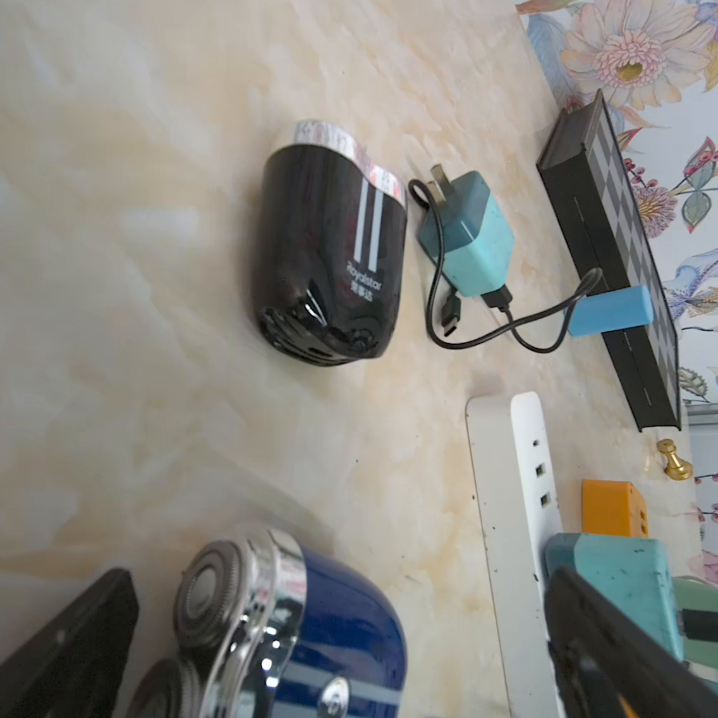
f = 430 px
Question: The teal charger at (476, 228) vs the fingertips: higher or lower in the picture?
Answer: higher

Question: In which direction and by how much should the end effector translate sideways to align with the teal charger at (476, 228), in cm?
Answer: right 6.3

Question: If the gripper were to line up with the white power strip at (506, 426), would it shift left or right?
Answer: right

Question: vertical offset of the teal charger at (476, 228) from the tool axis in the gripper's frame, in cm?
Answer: up 4.6

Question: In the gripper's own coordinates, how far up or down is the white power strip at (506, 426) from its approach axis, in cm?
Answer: down 3.6

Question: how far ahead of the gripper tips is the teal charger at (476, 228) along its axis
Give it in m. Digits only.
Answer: 0.142

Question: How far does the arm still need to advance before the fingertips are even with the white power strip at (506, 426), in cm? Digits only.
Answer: 10.8

